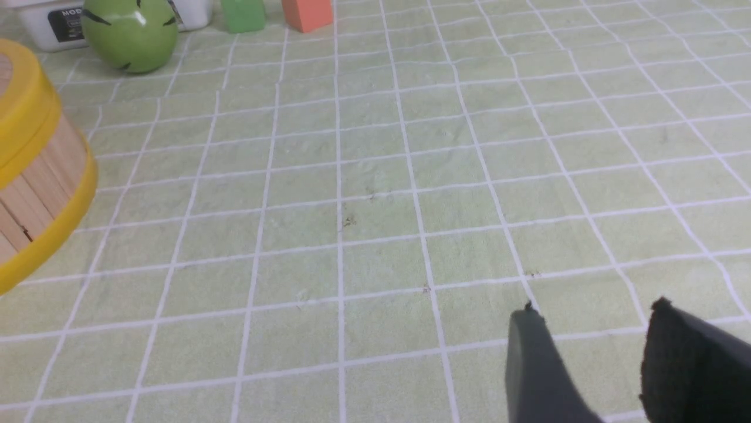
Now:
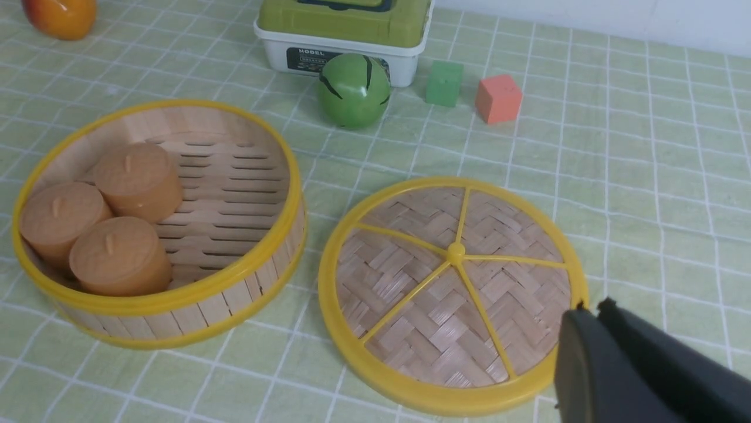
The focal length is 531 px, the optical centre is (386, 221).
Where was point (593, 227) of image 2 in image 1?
[439, 76]
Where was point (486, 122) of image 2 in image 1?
[301, 31]
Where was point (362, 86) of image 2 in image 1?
[135, 9]
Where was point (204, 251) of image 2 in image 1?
out of view
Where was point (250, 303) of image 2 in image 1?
[15, 254]
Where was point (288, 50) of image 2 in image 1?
[50, 17]
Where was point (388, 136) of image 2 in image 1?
[191, 68]
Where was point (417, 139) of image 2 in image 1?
[226, 62]
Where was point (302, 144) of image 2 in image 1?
[85, 101]
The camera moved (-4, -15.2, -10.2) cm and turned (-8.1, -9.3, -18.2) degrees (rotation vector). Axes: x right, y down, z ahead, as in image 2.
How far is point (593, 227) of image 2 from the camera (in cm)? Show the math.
Match in image 1: (439, 76)
Lens distortion: small
With the camera's turn undone = (439, 76) rotated by (8.1, 9.3, 18.2) degrees = (591, 26)
Parallax in y = 26 − 227 = -201 px
Pixels from centre = 26 − 221 = -195 px
Depth = (focal length × move down − pixels from centre × move ahead) / parallax = (531 × (-15.2) − (-195) × (-10.2)) / (-201) = (-8071.2 − 1989) / (-201) = -10060.2 / (-201) = 50.1 cm
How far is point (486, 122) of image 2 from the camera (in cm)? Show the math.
Match in image 1: (301, 31)
Lens distortion: small
With the camera's turn undone = (301, 31) rotated by (8.1, 9.3, 18.2) degrees = (464, -62)
Parallax in y = -62 − 122 = -184 px
Pixels from centre = -62 − 221 = -283 px
Depth = (focal length × move down − pixels from centre × move ahead) / parallax = (531 × (-15.2) − (-283) × (-10.2)) / (-184) = (-8071.2 − 2886.6) / (-184) = -10957.8 / (-184) = 59.6 cm
